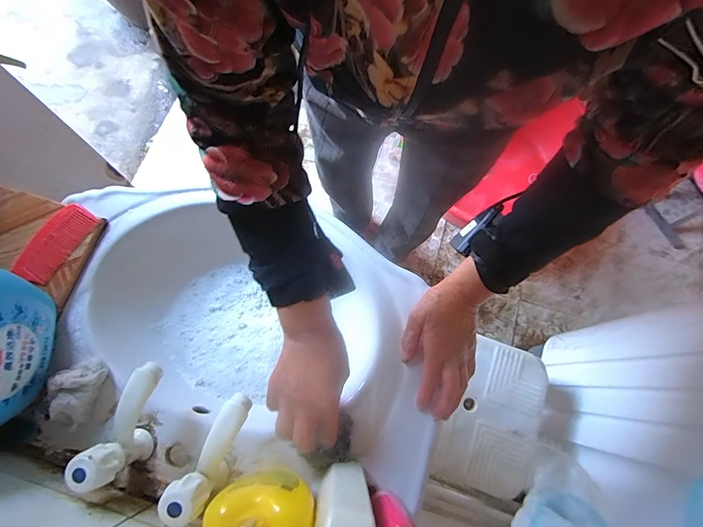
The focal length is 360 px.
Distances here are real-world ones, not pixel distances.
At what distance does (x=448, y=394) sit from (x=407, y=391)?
0.055 metres

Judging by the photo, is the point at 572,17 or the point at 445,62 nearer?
the point at 572,17

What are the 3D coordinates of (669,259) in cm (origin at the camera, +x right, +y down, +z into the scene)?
(119.3, -1.5, 133.3)

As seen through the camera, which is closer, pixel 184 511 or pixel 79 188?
pixel 184 511

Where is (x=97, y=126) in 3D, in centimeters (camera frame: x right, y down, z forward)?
(-104.9, -56.6, 154.2)

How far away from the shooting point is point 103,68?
1619 millimetres

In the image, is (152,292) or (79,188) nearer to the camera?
(152,292)

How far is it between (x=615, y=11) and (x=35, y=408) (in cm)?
65.6

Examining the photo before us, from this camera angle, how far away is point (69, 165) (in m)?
0.774

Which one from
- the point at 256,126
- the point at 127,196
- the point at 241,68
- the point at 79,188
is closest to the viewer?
the point at 241,68

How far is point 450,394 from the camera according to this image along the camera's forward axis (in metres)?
0.419

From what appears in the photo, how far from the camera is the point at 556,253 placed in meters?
0.391

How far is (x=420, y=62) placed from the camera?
200 mm

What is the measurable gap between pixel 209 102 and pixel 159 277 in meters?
0.357

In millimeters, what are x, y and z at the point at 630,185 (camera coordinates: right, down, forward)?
(237, -66, 304)

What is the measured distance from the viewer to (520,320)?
122.3 centimetres

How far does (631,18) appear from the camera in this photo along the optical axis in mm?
162

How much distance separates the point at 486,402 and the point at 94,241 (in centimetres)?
70.9

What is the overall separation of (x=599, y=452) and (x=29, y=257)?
0.943m

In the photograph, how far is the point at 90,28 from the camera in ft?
5.379

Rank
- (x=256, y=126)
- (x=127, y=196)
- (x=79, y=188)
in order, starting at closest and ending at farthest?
(x=256, y=126) → (x=127, y=196) → (x=79, y=188)

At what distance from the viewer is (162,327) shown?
555mm

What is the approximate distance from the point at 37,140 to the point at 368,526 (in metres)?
0.847
